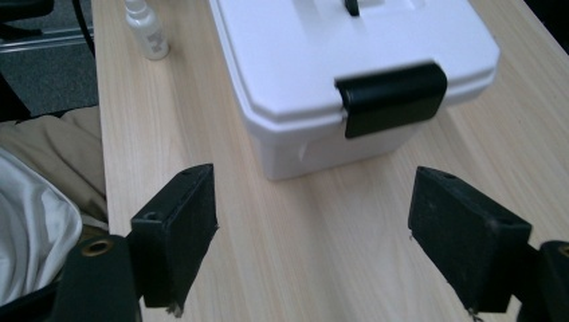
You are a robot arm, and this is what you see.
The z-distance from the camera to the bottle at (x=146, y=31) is 304 millimeters.
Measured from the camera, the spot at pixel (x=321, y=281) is 267 millimeters away.
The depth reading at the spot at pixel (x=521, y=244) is 64 millimeters.
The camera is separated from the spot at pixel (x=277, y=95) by 168 millimeters.
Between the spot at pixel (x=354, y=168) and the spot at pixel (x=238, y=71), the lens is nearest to the spot at pixel (x=238, y=71).
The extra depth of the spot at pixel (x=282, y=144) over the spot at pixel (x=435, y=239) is 101 millimeters.
